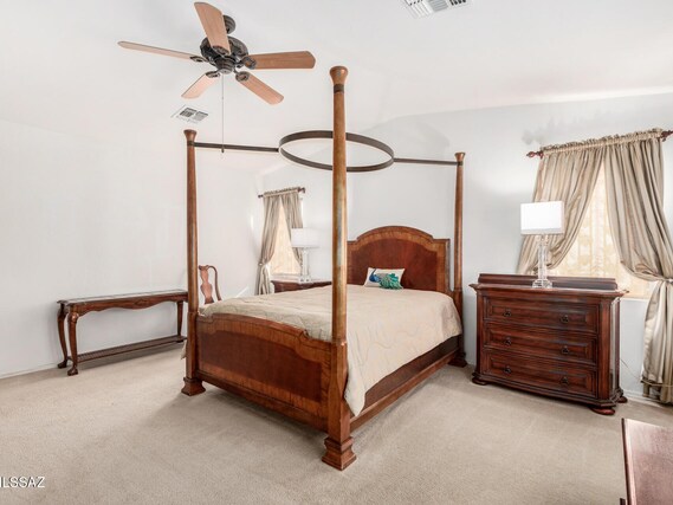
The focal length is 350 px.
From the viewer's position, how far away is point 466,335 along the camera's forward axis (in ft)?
13.3

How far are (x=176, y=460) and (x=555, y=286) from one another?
3.36m

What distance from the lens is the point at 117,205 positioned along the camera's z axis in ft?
13.9

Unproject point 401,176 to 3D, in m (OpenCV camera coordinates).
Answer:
(0.85, -1.00, 4.62)

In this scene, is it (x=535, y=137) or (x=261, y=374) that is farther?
(x=535, y=137)

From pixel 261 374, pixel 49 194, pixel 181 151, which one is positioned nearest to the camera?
pixel 261 374

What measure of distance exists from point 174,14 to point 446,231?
134 inches

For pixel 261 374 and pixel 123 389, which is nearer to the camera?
pixel 261 374

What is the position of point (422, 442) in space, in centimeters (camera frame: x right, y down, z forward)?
(57, 126, 232)

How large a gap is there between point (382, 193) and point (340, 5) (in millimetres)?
2641

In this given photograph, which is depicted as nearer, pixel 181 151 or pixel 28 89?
pixel 28 89

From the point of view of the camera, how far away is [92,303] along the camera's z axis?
3632 millimetres

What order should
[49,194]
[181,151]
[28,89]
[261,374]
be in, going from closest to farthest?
[261,374]
[28,89]
[49,194]
[181,151]

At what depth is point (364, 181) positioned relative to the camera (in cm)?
494

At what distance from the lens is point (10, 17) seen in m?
2.26

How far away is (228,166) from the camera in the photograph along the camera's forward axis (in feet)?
18.5

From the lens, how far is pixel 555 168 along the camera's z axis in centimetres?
352

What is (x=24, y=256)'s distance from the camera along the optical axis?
3.51m

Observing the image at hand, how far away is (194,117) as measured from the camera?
3.92 metres

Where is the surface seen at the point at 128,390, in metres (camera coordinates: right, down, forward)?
(-1.90, 1.26, 3.10)

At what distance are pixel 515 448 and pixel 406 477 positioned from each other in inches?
32.2

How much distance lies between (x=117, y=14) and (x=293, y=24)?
1238 mm

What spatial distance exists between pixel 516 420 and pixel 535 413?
9.5 inches
